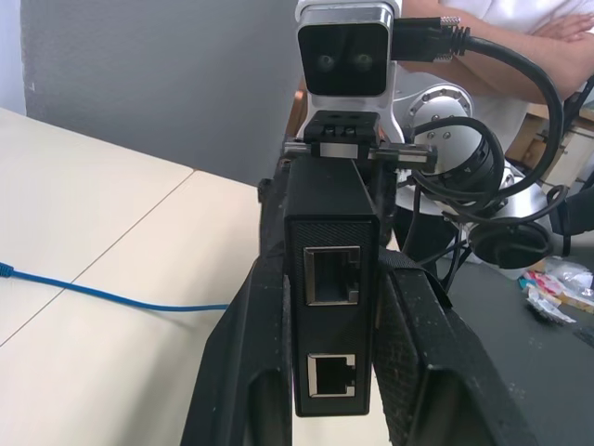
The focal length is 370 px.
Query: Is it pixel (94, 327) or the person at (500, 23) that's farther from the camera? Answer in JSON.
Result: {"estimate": "person at (500, 23)"}
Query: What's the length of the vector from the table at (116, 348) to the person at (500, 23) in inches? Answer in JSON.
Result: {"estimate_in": 29.3}
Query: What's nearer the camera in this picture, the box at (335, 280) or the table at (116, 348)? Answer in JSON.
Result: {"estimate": "box"}
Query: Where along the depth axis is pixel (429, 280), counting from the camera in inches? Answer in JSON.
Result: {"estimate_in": 3.1}
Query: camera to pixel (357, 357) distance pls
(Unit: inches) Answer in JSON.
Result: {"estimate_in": 3.4}
